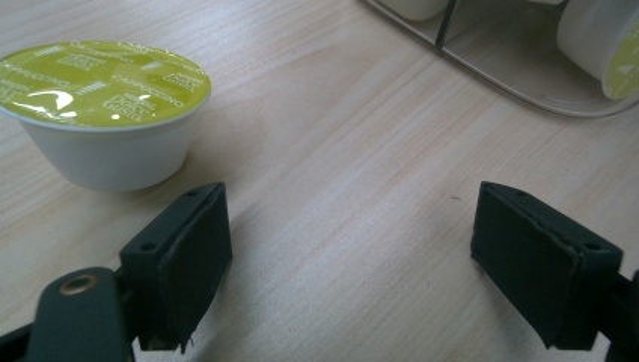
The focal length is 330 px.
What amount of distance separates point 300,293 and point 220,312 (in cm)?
2.5

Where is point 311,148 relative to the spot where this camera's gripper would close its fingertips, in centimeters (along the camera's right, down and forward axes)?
(-1.3, -2.0, 1.2)

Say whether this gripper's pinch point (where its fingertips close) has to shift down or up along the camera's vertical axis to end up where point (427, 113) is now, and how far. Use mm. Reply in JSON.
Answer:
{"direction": "up", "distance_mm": 35}

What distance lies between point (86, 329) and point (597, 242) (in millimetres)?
91

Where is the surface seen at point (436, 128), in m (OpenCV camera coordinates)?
(0.047, -0.021, 0.131)

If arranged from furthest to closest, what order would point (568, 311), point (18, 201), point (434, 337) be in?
point (18, 201)
point (434, 337)
point (568, 311)

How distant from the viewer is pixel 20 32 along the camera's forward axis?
15.7 centimetres

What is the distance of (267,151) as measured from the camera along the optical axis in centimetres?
12.5

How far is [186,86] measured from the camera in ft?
0.327

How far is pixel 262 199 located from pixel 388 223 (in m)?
0.044

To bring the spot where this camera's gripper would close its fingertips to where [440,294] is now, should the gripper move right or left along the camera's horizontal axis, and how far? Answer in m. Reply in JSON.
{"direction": "right", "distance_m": 0.028}

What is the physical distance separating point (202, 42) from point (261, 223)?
0.320 feet

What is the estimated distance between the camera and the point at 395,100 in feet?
0.451

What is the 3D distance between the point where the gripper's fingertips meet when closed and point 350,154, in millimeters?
21

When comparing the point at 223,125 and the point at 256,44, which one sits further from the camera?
the point at 256,44

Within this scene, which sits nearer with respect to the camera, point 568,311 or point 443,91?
point 568,311

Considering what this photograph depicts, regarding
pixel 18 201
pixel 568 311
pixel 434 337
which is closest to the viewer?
pixel 568 311

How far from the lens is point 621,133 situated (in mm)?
130

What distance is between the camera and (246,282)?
4.02 inches

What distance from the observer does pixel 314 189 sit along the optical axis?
118mm

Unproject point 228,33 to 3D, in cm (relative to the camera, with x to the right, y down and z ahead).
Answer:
(-4.4, -7.1, 15.7)

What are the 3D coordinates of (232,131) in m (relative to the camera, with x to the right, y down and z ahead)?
(-0.034, -0.020, 0.130)

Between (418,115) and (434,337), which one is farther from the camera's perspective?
(418,115)

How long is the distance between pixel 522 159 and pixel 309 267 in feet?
0.296

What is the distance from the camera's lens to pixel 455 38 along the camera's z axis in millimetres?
153

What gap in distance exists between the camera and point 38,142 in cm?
8.8

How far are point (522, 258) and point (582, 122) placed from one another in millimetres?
94
